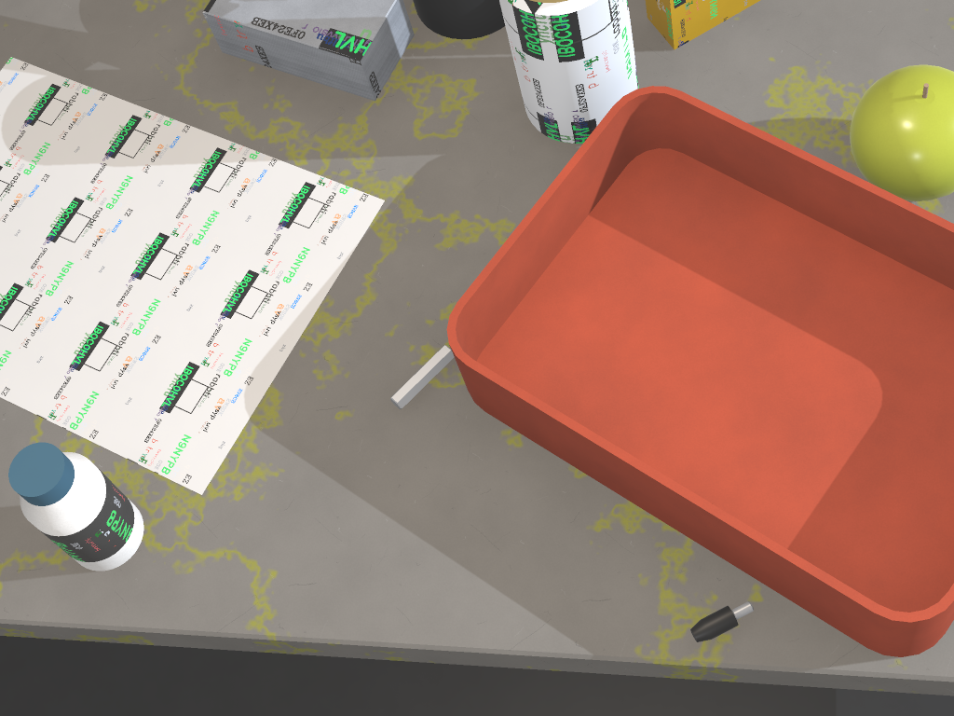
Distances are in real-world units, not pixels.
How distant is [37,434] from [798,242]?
453 millimetres

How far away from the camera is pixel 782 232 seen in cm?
88.6

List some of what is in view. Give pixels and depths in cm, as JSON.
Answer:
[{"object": "plug", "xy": [719, 622], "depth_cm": 78.4}, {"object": "bin", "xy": [739, 358], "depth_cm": 85.6}]

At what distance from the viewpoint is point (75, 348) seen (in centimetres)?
93.5

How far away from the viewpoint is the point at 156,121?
100.2 centimetres

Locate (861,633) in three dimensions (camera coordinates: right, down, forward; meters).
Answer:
(0.188, 0.135, 0.763)

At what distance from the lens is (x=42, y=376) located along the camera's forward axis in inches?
36.62

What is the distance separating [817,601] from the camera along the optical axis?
2.515 feet

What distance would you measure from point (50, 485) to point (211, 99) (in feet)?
1.04

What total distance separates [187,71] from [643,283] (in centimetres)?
34.3

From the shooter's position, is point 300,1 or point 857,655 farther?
point 300,1

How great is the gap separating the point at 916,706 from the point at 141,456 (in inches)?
39.66

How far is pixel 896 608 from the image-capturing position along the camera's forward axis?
780mm

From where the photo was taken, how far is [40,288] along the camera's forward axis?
959 millimetres

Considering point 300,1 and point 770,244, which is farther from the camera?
point 300,1

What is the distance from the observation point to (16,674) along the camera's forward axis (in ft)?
5.88

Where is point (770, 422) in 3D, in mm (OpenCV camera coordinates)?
(157, 35, 836)

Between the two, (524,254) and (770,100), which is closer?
(524,254)
